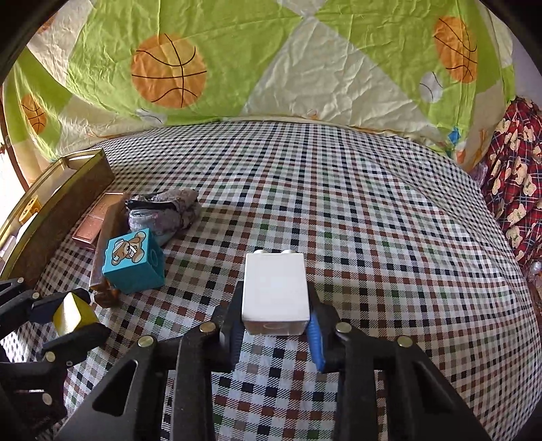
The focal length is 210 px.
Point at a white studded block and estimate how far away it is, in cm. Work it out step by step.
Location: (275, 290)
Edge pixels: (243, 292), (308, 292)
Span in the image = 308 - 243 = 65 px
Actual span ≈ 3.1 cm
Depth = focal length × actual span / span in the image = 210 × 3.1 / 65 = 10.0 cm
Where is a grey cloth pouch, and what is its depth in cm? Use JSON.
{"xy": [163, 210], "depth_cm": 14.5}
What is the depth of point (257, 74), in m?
0.266
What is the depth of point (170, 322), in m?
0.117
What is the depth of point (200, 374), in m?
0.053
